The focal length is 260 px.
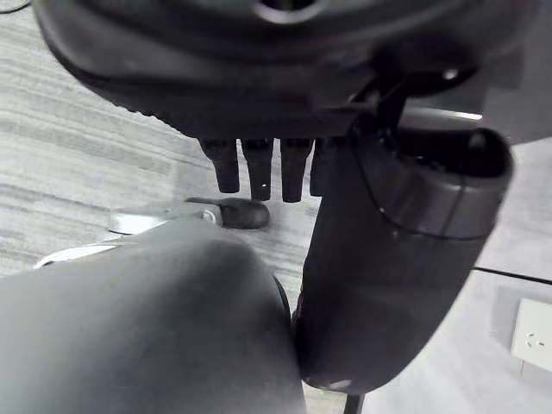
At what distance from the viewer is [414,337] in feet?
0.255

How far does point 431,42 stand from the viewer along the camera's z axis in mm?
37

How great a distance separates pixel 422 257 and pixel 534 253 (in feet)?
1.610

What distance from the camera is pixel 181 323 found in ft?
0.211

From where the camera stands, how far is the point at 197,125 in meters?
0.072

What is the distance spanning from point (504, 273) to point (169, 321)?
21.13 inches

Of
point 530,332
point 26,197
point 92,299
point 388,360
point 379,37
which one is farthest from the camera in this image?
point 26,197

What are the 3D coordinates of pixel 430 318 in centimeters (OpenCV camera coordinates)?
(3.8, 2.7, 7.1)

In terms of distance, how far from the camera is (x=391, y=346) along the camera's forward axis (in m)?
0.081

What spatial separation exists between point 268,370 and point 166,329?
0.108 ft

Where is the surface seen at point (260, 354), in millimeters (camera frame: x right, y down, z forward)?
(-8, 40, 77)

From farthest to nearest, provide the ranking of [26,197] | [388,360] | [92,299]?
[26,197]
[388,360]
[92,299]

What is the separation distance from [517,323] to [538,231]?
0.142m

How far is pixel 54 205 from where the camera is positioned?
542mm

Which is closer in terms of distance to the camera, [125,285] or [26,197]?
[125,285]

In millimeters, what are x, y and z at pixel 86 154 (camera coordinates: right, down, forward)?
(-423, -131, 549)

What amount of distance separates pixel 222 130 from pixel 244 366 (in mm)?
64

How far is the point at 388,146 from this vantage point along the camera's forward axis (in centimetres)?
4.7

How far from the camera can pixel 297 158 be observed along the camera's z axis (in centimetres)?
11.8

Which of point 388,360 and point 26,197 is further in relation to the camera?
point 26,197

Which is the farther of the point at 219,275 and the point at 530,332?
the point at 530,332

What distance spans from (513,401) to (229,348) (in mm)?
499

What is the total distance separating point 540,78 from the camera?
70 millimetres
